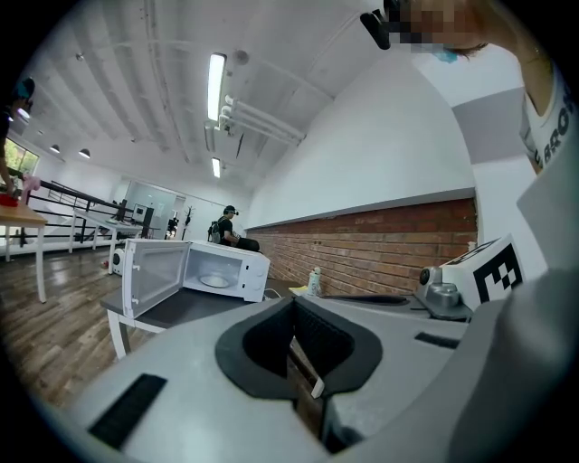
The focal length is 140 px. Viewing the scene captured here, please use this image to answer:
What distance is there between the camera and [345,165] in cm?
98.1

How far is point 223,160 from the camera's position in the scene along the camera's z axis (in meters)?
3.13

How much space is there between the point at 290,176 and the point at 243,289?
68.72 inches

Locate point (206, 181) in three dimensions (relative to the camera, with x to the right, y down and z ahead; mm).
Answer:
(-2983, -1714, 4317)

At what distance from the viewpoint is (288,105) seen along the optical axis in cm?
166.0

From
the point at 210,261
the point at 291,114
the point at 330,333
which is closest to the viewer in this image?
the point at 330,333

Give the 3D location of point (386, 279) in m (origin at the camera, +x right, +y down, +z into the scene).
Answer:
(0.533, 0.281, 0.643)

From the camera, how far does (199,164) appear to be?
4145 mm

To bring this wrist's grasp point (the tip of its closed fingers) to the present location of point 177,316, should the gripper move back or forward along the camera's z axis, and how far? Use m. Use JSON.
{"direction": "forward", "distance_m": 0.253}

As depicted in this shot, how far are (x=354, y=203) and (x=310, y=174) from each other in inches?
30.77

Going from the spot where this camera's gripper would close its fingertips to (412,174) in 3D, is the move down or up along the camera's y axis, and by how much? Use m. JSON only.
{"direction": "up", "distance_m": 0.319}

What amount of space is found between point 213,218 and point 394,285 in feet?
16.56

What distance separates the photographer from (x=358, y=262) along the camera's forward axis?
83.8 cm

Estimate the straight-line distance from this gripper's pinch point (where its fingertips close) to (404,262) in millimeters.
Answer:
760

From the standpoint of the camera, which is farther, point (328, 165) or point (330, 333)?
point (328, 165)

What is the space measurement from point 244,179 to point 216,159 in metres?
1.50

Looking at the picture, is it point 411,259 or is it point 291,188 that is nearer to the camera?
point 411,259

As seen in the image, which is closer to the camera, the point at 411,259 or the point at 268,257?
the point at 411,259

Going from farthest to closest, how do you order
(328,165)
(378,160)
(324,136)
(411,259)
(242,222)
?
1. (242,222)
2. (324,136)
3. (328,165)
4. (378,160)
5. (411,259)

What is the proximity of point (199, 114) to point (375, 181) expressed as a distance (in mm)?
3622

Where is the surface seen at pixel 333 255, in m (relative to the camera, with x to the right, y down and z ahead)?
(0.344, 0.210, 1.057)

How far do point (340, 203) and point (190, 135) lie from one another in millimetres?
4238

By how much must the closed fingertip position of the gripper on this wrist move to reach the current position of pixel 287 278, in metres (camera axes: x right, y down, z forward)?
(-0.045, 0.538, 1.489)

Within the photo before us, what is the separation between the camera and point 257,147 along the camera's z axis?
287.8 cm

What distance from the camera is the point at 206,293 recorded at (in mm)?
630

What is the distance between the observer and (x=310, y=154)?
158.5 cm

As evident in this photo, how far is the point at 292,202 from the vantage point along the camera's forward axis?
1688 millimetres
